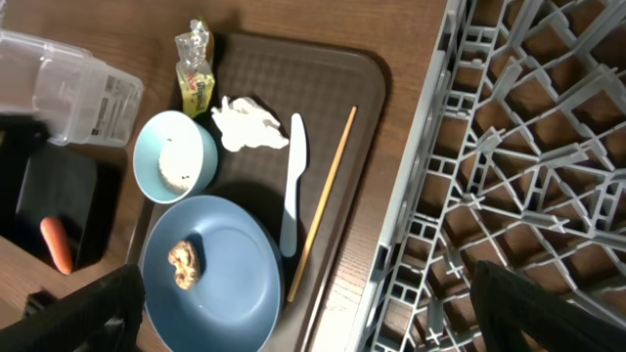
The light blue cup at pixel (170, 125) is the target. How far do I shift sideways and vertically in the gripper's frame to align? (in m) Left by 0.191 m and down by 0.047 m
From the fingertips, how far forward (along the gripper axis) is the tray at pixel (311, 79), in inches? 12.9 in
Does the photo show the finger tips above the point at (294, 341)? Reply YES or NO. YES
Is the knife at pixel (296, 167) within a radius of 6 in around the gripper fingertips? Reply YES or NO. NO
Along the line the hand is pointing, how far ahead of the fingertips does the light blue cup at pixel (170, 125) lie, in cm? 34.4 cm
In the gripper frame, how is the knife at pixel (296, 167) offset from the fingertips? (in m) Left by 0.018 m, down by 0.079 m and forward by 0.277 m
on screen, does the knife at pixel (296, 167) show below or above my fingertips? Above
